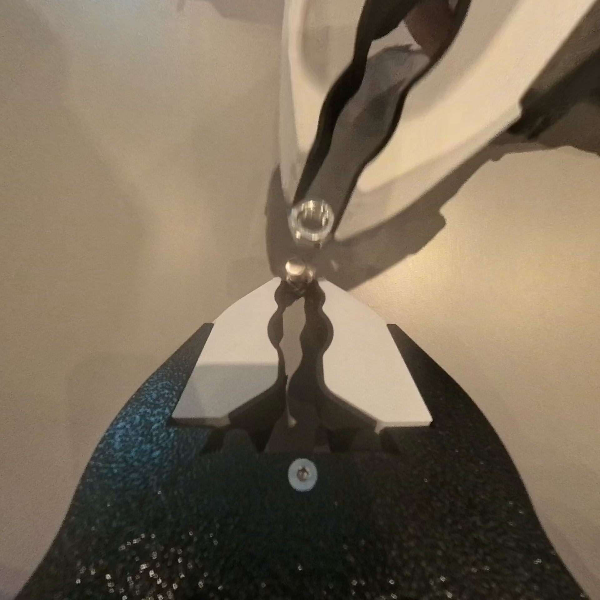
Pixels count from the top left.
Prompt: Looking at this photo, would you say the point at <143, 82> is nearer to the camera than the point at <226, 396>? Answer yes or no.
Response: no

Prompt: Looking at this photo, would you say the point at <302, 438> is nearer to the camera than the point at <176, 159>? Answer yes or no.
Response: yes

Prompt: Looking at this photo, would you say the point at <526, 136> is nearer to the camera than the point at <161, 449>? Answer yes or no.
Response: no

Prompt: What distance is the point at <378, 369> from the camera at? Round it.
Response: 3 inches

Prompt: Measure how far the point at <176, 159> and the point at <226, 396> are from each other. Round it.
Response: 7 inches

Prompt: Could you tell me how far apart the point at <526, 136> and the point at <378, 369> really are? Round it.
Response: 7 inches

